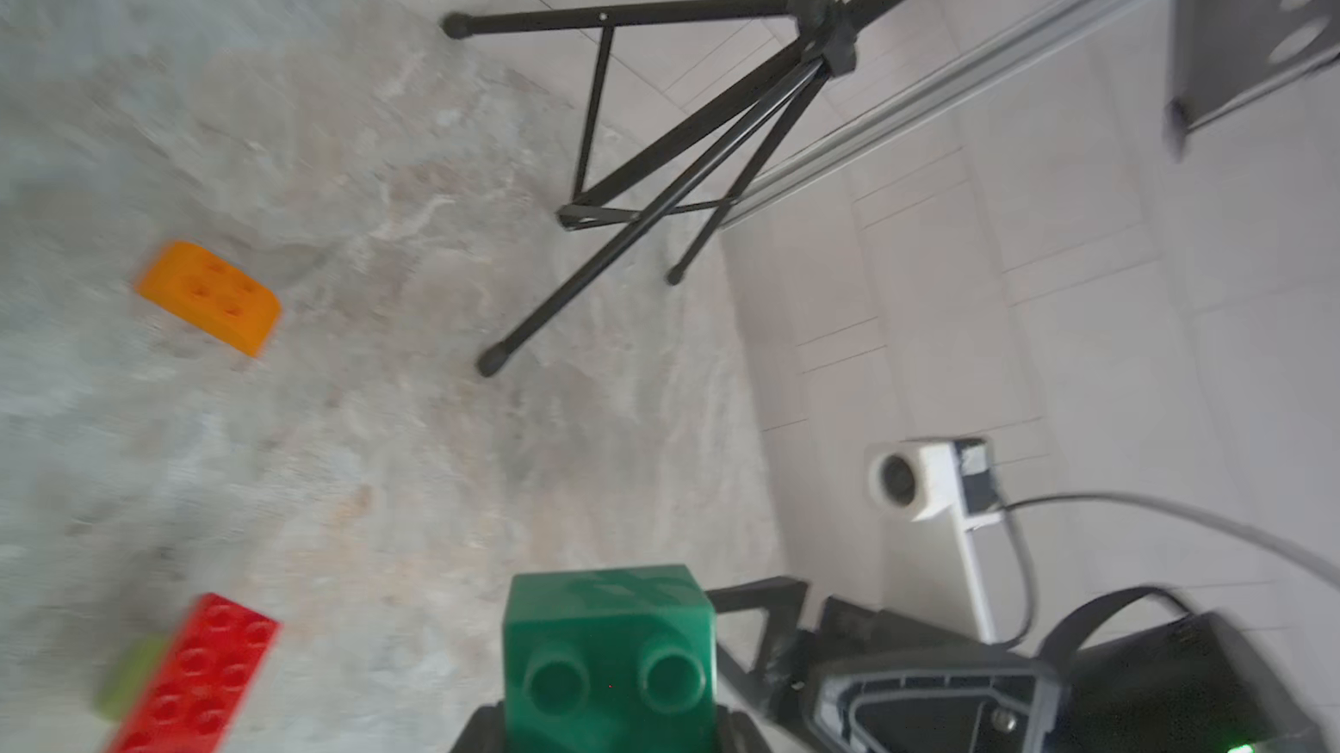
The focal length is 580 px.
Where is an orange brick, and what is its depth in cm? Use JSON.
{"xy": [192, 282], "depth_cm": 29.5}
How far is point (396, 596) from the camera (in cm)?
34.9
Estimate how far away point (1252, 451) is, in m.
0.507
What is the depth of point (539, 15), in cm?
44.1
